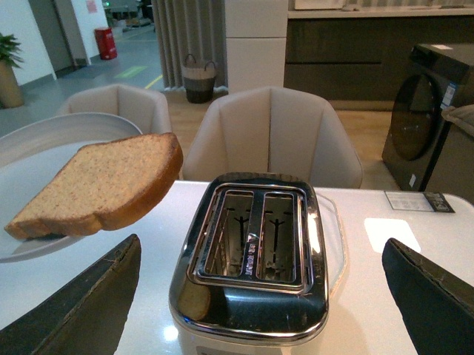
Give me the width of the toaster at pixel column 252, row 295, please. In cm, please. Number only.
15.1
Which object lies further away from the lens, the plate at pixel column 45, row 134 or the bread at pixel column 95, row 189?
plate
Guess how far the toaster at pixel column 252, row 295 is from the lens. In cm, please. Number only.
26.9
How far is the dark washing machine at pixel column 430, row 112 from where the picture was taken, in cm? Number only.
168.2
